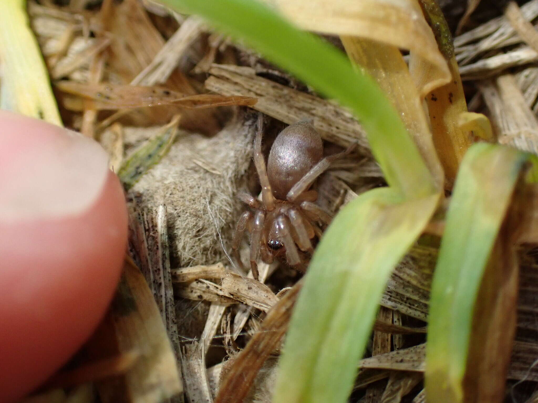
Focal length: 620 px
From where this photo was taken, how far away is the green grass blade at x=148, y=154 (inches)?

1.2 inches

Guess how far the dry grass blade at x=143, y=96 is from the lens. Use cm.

3.2 centimetres

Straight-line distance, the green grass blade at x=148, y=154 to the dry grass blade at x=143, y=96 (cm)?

0.3 centimetres

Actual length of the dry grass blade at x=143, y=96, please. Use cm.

1.0 centimetres

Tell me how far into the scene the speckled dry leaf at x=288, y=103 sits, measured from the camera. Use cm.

3.2 centimetres

